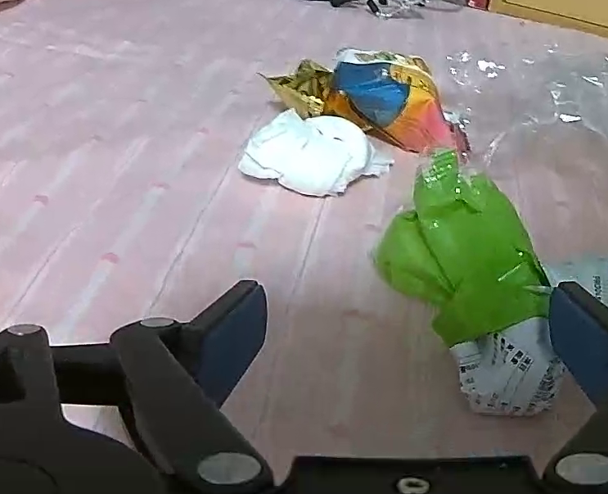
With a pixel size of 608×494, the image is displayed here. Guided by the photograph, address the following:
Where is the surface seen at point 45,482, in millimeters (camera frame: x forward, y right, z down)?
(62, -30, 28)

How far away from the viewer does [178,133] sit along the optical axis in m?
0.283

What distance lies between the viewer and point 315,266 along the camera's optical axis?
22.2 cm

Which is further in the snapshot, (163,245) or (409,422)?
(163,245)

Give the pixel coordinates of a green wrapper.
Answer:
(465, 257)

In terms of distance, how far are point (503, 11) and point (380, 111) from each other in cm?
38.7

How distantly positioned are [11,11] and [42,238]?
26.5cm

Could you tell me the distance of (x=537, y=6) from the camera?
559mm

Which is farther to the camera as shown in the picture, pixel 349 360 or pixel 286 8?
pixel 286 8

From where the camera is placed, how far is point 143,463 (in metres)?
0.066

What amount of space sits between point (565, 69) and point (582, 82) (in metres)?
0.012

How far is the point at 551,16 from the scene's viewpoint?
562mm

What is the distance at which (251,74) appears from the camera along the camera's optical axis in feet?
1.141

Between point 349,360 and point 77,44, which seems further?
point 77,44

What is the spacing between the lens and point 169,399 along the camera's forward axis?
0.262 feet

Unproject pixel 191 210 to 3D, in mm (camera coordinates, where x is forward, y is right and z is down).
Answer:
(238, -44, -14)

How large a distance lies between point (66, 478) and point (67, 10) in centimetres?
41.5

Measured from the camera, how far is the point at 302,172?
248mm
